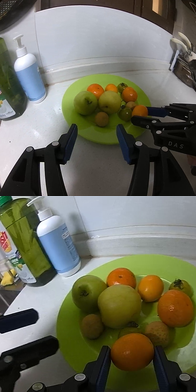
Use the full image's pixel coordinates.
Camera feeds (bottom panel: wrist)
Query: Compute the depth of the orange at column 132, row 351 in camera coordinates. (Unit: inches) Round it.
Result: It's 4 in away.
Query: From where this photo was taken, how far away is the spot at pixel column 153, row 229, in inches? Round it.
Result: 10 in or so.
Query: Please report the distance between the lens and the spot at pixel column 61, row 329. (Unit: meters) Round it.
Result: 0.19 m.
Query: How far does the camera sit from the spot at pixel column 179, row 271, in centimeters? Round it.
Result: 19 cm or so.
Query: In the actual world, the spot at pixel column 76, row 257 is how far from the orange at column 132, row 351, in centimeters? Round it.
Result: Roughly 25 cm.
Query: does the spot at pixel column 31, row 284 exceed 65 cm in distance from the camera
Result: Nope
